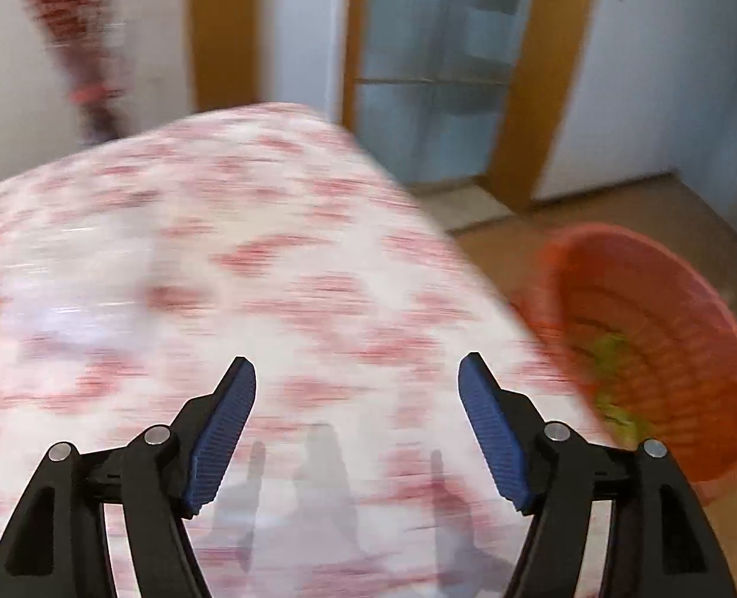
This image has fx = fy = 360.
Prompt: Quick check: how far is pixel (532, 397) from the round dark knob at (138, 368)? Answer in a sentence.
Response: I don't see a round dark knob.

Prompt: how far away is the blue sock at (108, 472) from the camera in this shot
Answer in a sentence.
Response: I don't see any blue sock in this image.

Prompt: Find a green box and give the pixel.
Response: The camera can't see the green box from here.

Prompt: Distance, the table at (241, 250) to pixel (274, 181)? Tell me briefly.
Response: 8.7 centimetres

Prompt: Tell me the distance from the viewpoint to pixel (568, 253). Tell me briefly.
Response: Close to 28.7 centimetres.

